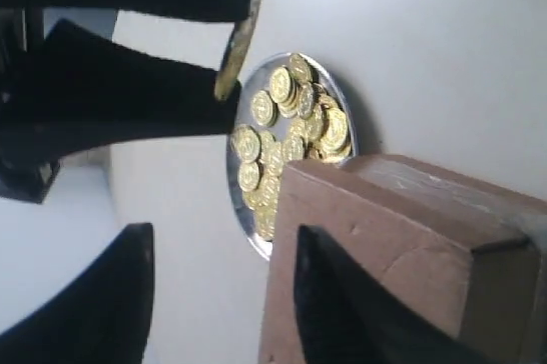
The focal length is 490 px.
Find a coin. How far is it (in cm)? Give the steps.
Pixel: (262, 106)
Edge pixels: (264, 90), (264, 125)
Span in pixels = 125 - 90 = 35 px
Physical span ≈ 3.6 cm
Depth = focal length * physical span / span in pixels = 490 * 3.6 / 35 = 50.4 cm
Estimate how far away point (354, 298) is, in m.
0.083
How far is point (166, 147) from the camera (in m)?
0.731
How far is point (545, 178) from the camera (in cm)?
28.2
